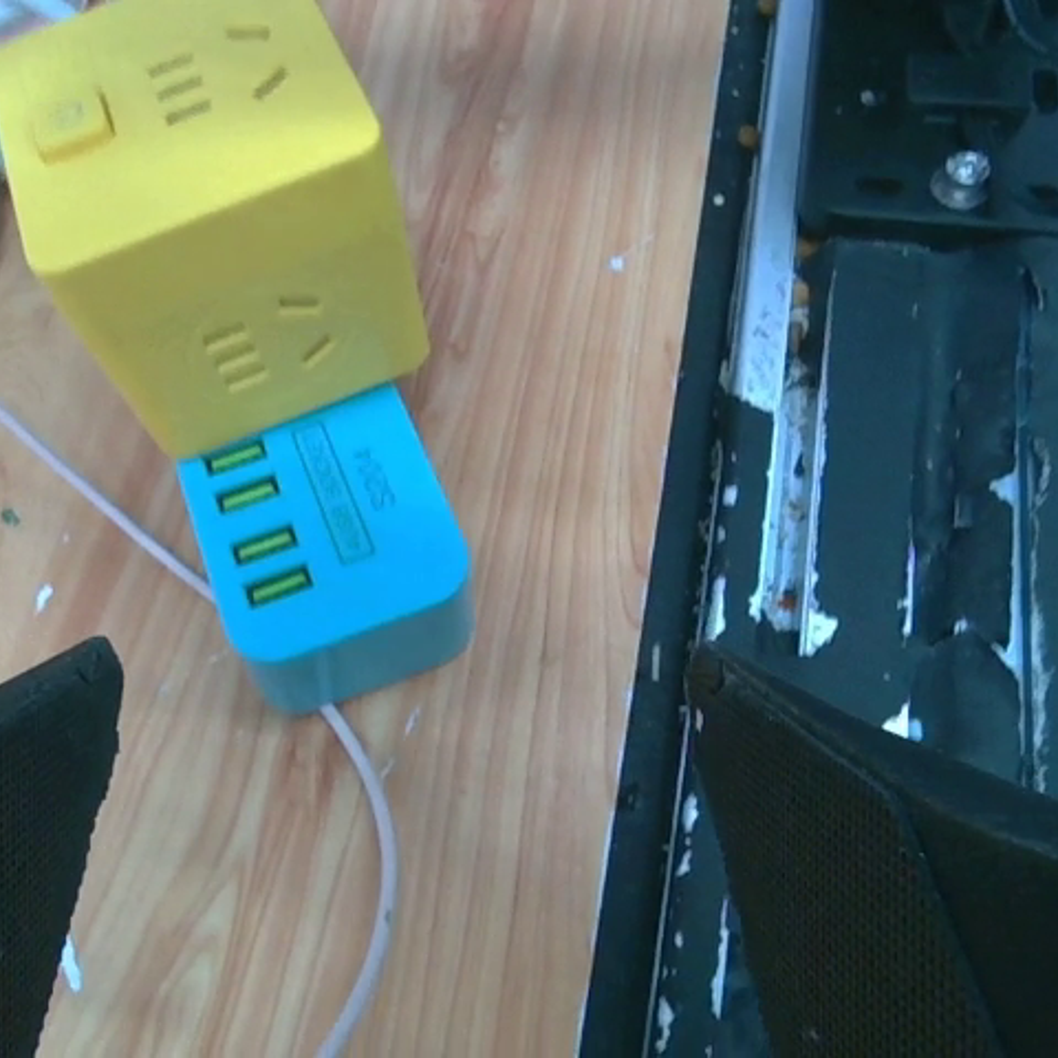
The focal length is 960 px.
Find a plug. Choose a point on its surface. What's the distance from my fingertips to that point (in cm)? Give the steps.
Where the fingertips would meet: at (400, 657), depth ≈ 14.9 cm
Plug: at (327, 530), depth ≈ 18.5 cm
Forward = object depth − fingertip depth = 18.5 − 14.9 = 3.6 cm
Right of the fingertips ≈ -1.4 cm
Down from the fingertips ≈ -2.0 cm
Straight-line distance = √(forward² + right² + down²) = √(3.6² + (-1.4)² + (-2.0)²) = 4.3 cm
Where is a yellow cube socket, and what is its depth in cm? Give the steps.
Pixel: (190, 131)
Edges: (34, 273), (382, 144)
Span in the image = √((382 − 34)² + (273 − 144)²) = 371 px
Physical span ≈ 5.6 cm
Distance from the camera = focal length × physical span ÷ span in the image = 960 × 5.6 ÷ 371 = 14.5 cm
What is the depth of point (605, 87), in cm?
27.0
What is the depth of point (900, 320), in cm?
22.6
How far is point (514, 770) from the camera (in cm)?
19.3
